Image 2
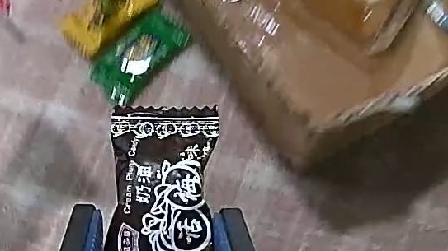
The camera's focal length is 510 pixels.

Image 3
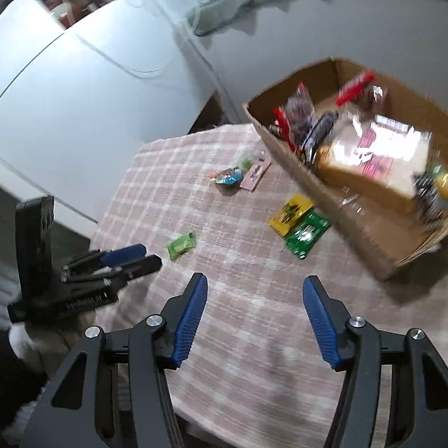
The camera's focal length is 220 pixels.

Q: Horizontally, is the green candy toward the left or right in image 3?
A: right
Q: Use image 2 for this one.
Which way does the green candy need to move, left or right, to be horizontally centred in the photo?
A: right
